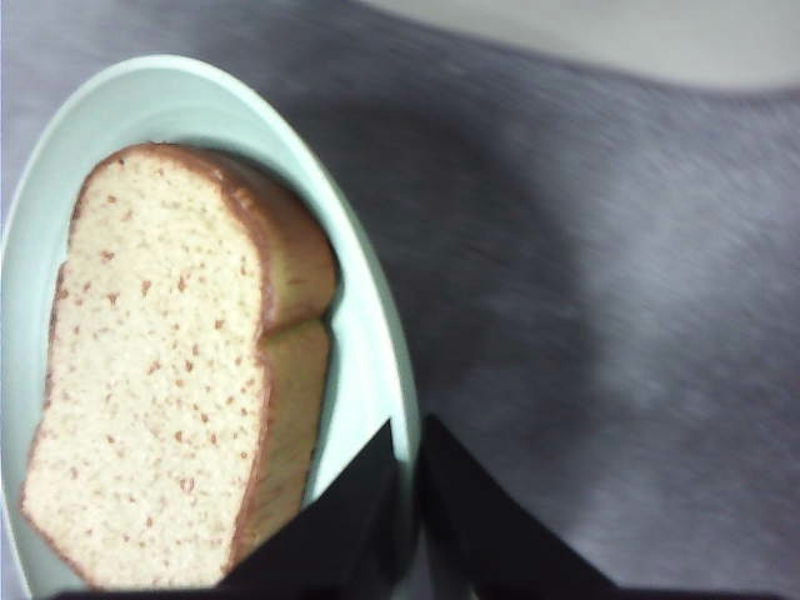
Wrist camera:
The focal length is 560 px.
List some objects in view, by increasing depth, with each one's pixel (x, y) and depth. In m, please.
1. white object: [715, 44], 0.117 m
2. bread slice: [189, 343], 0.143 m

